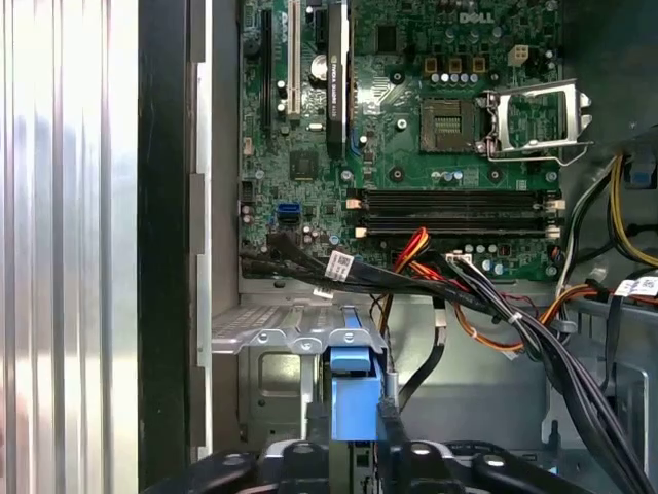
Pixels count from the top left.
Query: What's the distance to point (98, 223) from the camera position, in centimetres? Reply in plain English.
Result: Along the camera's viewing axis, point (98, 223) is 32.9 cm out.
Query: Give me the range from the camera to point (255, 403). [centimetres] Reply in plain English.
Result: Point (255, 403) sits 32.3 cm from the camera.
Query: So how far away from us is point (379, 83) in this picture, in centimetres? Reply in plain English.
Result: In this image, the depth of point (379, 83) is roughly 31.1 cm.
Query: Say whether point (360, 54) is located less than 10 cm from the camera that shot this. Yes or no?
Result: No.
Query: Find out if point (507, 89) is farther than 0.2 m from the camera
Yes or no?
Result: Yes.
